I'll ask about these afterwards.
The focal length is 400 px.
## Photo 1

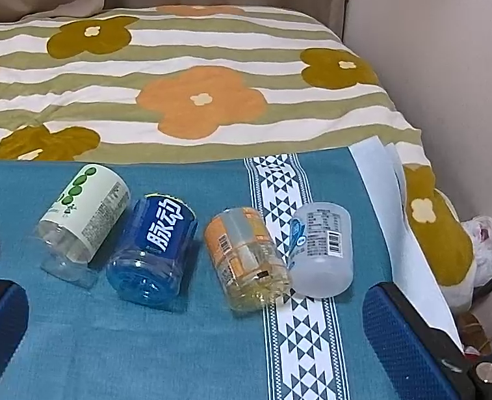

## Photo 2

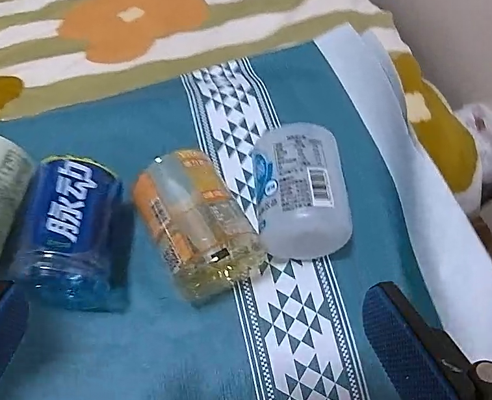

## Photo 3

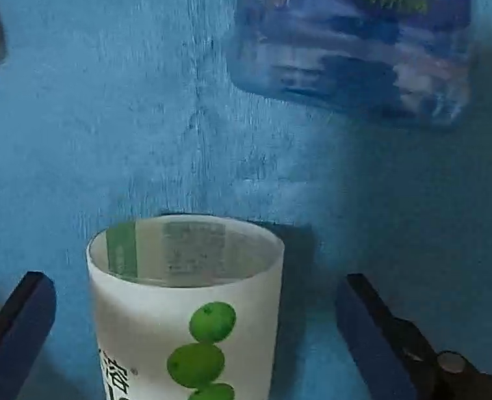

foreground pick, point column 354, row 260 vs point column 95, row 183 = point column 354, row 260
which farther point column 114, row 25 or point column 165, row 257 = point column 114, row 25
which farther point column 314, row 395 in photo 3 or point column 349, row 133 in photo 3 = point column 314, row 395 in photo 3
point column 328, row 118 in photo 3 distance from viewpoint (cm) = 13
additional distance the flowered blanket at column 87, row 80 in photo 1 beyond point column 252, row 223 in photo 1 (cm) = 55
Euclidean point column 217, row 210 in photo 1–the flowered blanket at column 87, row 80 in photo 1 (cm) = 67
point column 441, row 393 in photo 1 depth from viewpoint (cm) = 7
